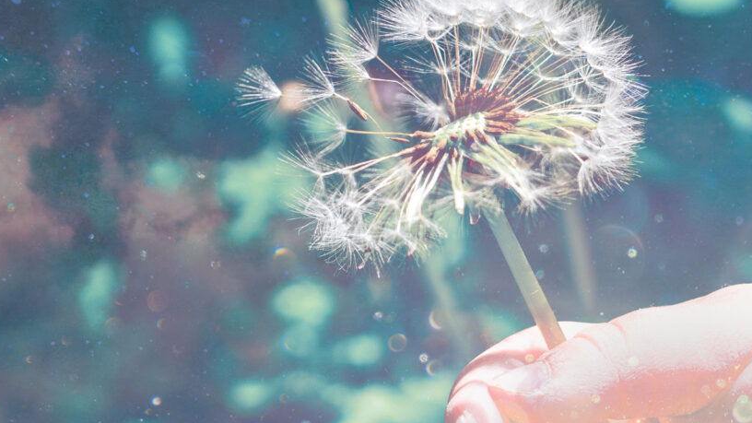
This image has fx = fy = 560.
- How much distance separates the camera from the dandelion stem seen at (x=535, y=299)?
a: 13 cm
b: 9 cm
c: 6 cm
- c
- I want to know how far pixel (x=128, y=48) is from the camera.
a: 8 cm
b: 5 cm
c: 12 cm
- a
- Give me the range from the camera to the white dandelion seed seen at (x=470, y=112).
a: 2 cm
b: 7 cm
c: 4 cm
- b
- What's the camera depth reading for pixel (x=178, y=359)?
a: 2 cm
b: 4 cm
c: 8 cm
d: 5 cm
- c
